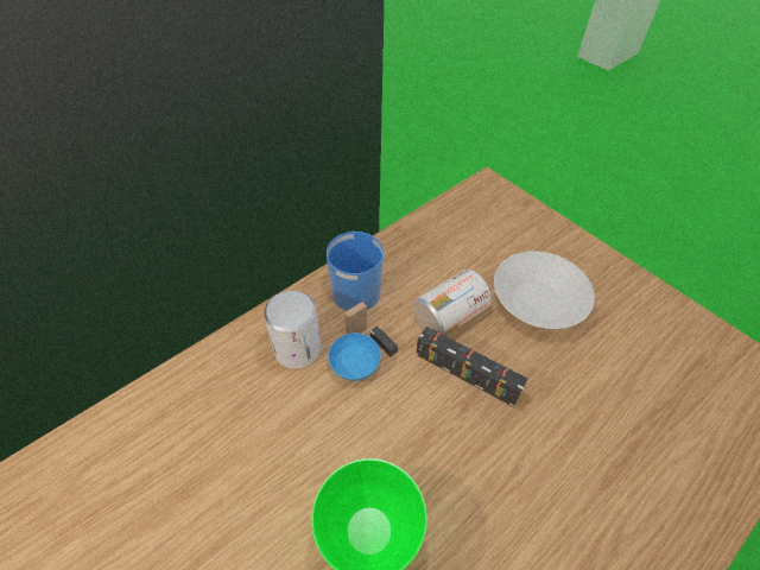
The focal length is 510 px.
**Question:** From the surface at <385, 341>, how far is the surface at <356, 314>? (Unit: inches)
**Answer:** around 2.6 inches

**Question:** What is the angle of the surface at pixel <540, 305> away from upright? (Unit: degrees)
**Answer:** around 90 degrees

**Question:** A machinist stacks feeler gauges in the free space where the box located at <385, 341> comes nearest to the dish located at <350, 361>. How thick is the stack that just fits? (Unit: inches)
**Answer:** around 0.5 inches

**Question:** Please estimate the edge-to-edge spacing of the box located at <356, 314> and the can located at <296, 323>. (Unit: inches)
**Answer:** around 1.7 inches

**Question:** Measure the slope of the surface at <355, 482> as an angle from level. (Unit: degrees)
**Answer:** around 58 degrees

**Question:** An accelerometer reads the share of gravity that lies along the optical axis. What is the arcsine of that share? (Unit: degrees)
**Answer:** around 51 degrees

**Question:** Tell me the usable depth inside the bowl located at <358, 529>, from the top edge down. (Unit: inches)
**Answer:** around 2.7 inches

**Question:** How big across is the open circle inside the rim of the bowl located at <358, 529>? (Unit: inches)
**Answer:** around 5.1 inches

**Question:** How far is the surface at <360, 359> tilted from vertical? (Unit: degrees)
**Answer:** around 90 degrees

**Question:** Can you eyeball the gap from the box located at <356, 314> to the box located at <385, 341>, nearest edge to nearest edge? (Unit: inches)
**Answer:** around 0.6 inches

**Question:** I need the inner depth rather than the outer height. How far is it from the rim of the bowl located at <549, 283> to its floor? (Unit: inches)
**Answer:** around 1.5 inches

